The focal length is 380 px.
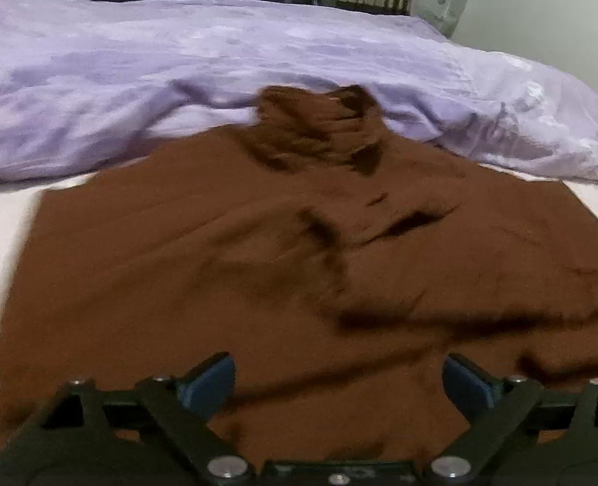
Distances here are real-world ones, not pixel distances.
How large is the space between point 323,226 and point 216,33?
488mm

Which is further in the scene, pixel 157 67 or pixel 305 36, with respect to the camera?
pixel 305 36

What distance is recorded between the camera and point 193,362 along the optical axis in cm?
19.9

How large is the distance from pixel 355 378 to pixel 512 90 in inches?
26.49

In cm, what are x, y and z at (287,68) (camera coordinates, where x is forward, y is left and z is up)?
(48.9, 2.1, 24.2)

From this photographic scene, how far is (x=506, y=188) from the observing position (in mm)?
400

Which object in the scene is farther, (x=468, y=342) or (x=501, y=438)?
(x=468, y=342)

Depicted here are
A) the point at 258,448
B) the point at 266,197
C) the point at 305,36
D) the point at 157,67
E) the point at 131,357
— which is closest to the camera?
the point at 258,448

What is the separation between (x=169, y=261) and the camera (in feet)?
0.82

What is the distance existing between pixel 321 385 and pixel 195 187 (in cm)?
20.8

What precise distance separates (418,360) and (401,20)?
188.6 cm

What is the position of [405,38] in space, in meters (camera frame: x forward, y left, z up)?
(0.636, -0.193, 0.398)

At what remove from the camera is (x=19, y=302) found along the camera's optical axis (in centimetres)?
20.0

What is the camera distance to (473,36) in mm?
1934

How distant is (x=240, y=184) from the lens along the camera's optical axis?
1.108 ft

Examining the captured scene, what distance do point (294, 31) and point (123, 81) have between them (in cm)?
30.3

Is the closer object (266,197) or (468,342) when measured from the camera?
(468,342)

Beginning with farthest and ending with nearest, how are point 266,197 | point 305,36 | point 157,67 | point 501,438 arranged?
point 305,36 → point 157,67 → point 266,197 → point 501,438

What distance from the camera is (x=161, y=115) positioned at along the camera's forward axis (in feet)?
1.30

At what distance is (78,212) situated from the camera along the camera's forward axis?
28.3 cm

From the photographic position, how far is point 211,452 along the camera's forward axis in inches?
2.46

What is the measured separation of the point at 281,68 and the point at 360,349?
41.6 centimetres

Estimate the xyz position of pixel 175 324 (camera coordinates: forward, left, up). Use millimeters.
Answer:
(218, 75, -48)
